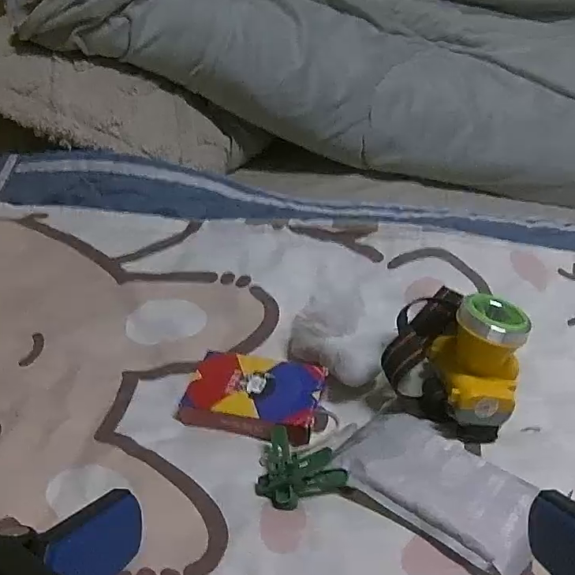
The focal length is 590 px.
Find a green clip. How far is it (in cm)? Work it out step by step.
Location: (297, 473)
Edge pixels: (261, 458), (337, 493)
Size in pixels = √((337 - 261)² + (493 - 458)²) = 84 px
Actual size ≈ 5.3 cm
Distance from the camera = focal length · actual size / size in pixels = 590 · 5.3 / 84 = 37.2 cm
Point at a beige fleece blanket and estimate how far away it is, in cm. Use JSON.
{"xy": [45, 106], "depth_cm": 50.8}
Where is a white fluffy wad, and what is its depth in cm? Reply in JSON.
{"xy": [336, 326], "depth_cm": 42.7}
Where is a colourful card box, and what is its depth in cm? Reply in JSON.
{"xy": [252, 393], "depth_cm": 39.3}
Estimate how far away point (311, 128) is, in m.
0.625
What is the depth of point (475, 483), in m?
0.346
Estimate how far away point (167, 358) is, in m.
0.426
